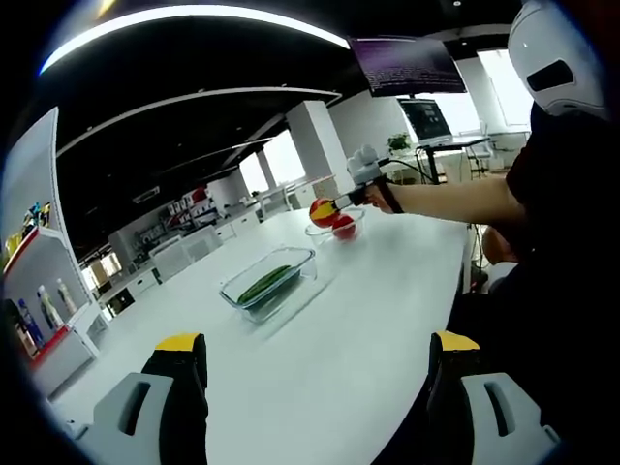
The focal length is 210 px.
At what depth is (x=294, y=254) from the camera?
1.465ft

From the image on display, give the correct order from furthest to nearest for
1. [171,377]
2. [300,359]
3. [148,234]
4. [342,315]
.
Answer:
[148,234] > [342,315] > [300,359] > [171,377]

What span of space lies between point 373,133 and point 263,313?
16.094 ft

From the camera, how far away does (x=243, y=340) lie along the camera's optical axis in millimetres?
300

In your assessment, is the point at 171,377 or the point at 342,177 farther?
the point at 342,177

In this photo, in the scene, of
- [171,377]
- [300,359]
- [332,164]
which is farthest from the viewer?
[332,164]

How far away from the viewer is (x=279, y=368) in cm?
22.5

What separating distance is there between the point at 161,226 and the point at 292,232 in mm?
6646

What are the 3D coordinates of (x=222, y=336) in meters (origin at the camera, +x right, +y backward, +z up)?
(-0.179, -0.324, -0.190)

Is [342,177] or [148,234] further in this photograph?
[148,234]

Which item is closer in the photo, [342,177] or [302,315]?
[302,315]

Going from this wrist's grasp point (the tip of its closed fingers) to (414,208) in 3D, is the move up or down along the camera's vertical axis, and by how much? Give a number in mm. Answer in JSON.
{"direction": "up", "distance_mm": 108}

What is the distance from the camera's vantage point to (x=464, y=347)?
71mm

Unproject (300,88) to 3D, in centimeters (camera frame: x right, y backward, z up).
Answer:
(-31.8, -326.0, 289.2)

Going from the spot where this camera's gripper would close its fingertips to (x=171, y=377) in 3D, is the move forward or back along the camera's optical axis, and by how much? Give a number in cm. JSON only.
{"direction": "back", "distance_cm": 7.1}

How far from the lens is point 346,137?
15.668ft

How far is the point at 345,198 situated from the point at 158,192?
6646 mm

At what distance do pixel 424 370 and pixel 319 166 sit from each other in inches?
170.67

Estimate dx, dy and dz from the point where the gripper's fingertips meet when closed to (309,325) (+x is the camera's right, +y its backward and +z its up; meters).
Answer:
(-0.009, -0.169, -0.086)

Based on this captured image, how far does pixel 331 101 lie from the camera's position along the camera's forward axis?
14.273ft

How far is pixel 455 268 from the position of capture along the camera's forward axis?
0.900 ft

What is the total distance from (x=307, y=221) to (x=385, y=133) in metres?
4.247

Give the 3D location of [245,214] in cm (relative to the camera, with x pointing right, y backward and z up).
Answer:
(-94.3, -258.7, 28.3)

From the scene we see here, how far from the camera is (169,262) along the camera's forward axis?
97.3cm

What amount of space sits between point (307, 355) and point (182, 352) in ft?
0.662

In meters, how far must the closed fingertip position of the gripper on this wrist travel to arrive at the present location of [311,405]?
0.134

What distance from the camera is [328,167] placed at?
401.0 cm
